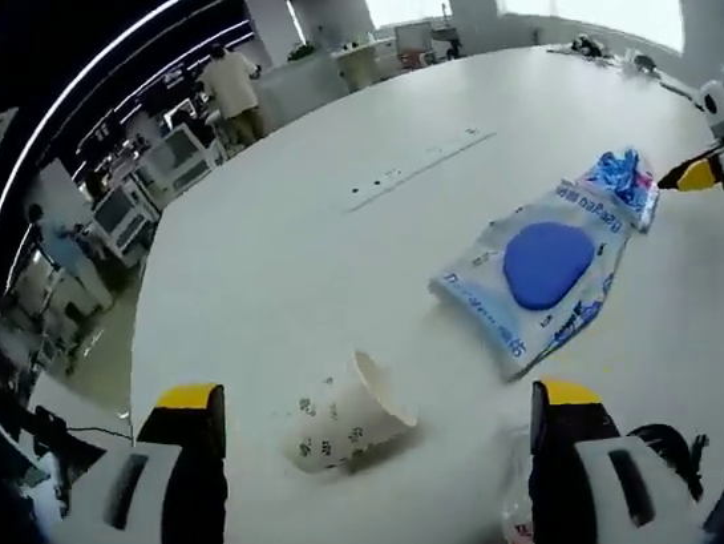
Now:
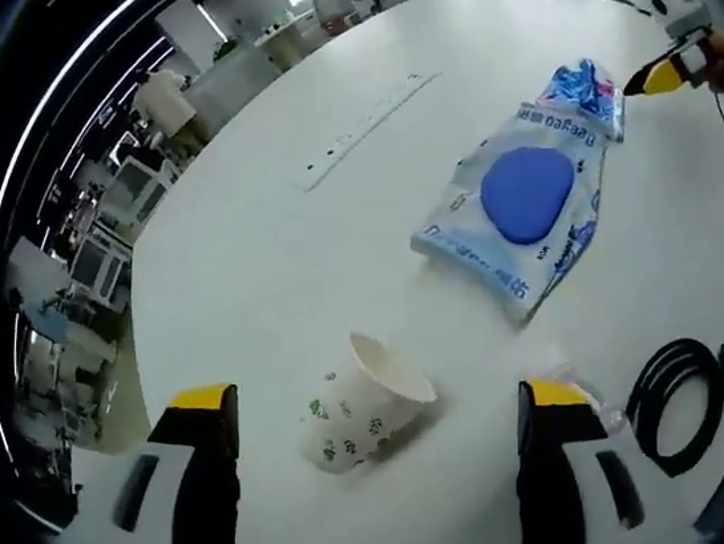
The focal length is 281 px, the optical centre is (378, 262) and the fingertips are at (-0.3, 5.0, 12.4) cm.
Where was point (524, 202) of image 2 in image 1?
[540, 272]
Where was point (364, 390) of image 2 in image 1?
[357, 399]
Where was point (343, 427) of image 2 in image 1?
[326, 428]
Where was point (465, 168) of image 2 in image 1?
[495, 229]
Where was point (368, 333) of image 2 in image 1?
[369, 354]
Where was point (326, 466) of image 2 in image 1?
[300, 462]
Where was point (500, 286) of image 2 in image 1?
[500, 342]
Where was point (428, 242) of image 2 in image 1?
[445, 288]
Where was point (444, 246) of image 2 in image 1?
[458, 295]
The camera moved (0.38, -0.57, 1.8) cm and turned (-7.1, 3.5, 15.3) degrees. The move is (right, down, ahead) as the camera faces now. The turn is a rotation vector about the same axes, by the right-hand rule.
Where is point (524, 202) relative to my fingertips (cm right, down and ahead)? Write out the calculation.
Same point in image 1: (540, 272)
Lens distortion: too large to triangulate
Depth ≈ 20.2 cm
Right of the camera ≈ 11.8 cm
Down from the camera ≈ -4.8 cm
From the fingertips = (right, down, depth) − fingertips = (11.8, -4.8, 20.2) − (-0.3, 5.0, 12.4) = (12.1, -9.8, 7.8) cm
Between the fingers? no
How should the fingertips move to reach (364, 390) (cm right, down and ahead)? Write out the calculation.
Same point in image 1: (357, 399)
Lens distortion: too large to triangulate
Depth ≈ 13.0 cm
Right of the camera ≈ -0.7 cm
Down from the camera ≈ 6.4 cm
From the fingertips = (right, down, depth) − fingertips = (-0.7, 6.4, 13.0) − (-0.3, 5.0, 12.4) = (-0.4, 1.4, 0.6) cm
Between the fingers? maybe
